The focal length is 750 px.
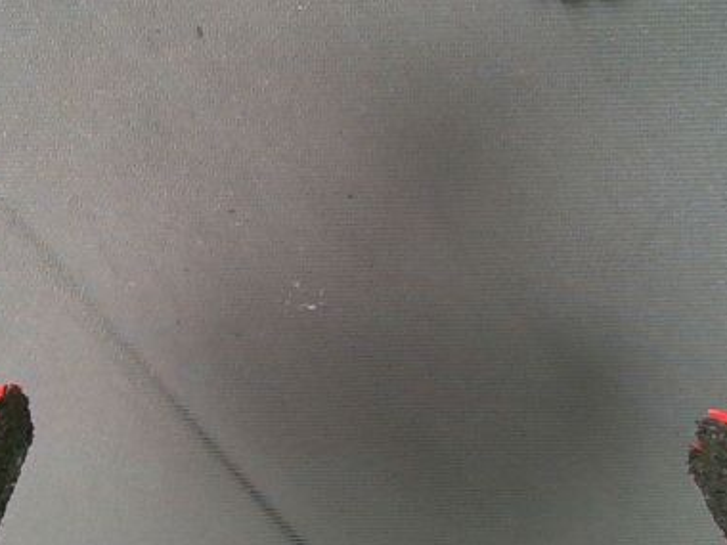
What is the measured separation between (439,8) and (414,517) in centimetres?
12.6

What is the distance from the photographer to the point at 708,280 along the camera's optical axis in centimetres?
18.6

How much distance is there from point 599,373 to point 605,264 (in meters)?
0.03

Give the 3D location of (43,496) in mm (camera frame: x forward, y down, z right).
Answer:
(190, 59, -84)

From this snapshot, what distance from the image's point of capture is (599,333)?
188 millimetres

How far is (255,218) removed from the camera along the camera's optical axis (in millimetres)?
176

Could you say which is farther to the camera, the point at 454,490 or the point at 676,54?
the point at 454,490

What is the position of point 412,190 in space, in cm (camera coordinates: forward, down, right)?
(17.7, -2.0, 1.1)

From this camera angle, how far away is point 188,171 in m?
0.17

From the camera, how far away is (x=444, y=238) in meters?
0.18

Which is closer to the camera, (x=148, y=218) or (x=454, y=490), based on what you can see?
(x=148, y=218)

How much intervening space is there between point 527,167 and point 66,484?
0.14 meters

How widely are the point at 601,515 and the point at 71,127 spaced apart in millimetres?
164

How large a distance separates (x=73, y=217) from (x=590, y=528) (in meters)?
0.15

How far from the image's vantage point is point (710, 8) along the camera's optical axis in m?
0.17

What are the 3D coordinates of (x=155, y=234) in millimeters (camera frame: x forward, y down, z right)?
(176, -9, -50)

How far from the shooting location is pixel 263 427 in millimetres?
189

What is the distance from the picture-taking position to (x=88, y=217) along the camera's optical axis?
0.17 m

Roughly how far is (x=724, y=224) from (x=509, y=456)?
7.6 cm

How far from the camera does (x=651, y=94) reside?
6.89 inches
